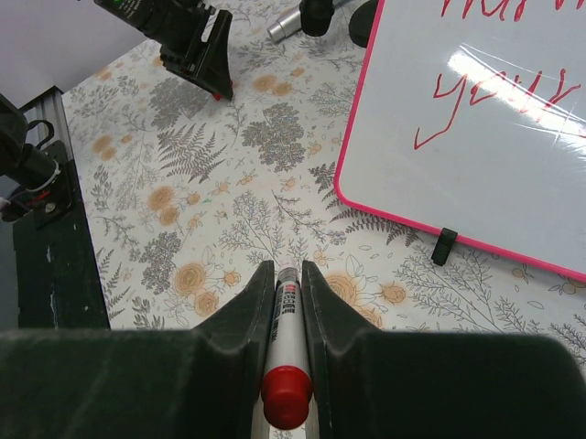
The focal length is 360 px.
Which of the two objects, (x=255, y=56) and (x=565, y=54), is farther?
(x=255, y=56)

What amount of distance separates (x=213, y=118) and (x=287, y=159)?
0.169 meters

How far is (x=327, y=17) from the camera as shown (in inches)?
19.39

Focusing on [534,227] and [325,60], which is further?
[325,60]

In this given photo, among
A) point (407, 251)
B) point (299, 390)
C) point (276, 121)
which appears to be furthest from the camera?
point (276, 121)

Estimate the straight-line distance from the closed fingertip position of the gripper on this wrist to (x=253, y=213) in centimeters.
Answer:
29.0

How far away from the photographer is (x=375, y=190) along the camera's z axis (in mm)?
352

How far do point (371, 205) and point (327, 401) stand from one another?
309 mm

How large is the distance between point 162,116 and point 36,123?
317mm

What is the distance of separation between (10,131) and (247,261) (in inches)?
15.90

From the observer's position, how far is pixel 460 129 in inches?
12.11

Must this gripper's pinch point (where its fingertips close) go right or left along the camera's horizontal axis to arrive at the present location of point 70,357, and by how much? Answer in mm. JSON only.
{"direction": "left", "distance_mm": 19}

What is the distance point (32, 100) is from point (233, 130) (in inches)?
22.32

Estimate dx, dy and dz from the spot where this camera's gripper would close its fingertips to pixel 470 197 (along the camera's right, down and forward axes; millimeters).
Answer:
(152, -42, 156)

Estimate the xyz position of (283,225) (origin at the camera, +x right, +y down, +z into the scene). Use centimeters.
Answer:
(-1.1, 0.2, 41.1)

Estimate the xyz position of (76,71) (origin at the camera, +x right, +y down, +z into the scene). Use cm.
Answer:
(-47.7, -33.4, 78.3)

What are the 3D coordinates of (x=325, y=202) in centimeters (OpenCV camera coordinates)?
(3.6, -2.4, 40.9)

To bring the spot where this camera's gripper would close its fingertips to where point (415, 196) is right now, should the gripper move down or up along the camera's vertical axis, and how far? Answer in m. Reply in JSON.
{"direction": "up", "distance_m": 0.044}

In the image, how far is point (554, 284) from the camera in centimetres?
29.5

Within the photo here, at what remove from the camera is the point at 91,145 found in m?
0.628

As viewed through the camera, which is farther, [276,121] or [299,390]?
[276,121]

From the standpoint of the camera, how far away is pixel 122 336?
0.035m

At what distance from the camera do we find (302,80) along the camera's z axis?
0.535 metres

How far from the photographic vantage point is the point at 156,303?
412mm

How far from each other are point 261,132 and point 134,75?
38.1 cm

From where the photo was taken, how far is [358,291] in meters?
0.345

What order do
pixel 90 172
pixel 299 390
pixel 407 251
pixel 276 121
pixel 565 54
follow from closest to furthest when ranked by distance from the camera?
pixel 299 390 < pixel 565 54 < pixel 407 251 < pixel 276 121 < pixel 90 172
